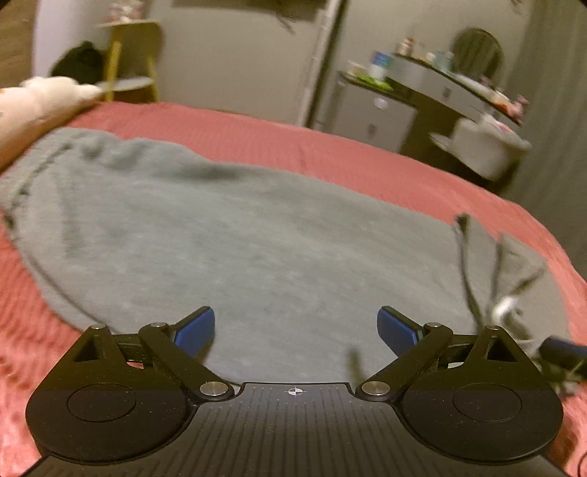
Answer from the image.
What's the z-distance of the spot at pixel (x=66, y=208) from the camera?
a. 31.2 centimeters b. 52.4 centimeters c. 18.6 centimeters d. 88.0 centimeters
c. 18.6 centimeters
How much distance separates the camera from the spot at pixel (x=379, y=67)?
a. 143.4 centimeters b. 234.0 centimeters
a. 143.4 centimeters
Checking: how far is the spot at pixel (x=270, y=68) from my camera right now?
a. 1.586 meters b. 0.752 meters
a. 1.586 meters
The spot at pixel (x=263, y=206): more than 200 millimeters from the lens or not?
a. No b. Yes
b. Yes
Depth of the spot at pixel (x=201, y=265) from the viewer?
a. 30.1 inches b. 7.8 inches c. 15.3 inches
b. 7.8 inches
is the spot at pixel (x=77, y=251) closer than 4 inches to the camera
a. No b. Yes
a. No
